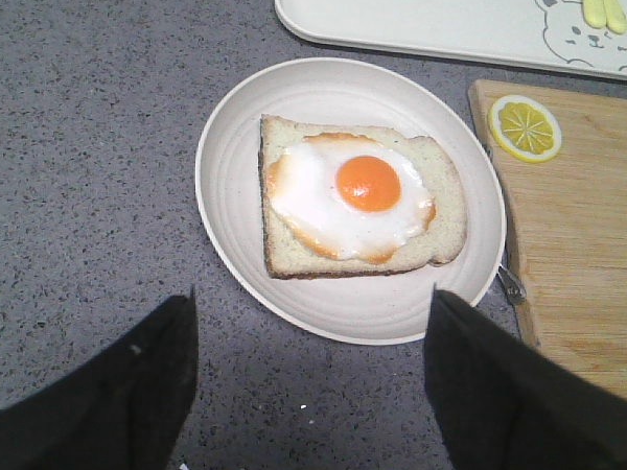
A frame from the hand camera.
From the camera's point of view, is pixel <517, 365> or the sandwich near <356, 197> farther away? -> sandwich near <356, 197>
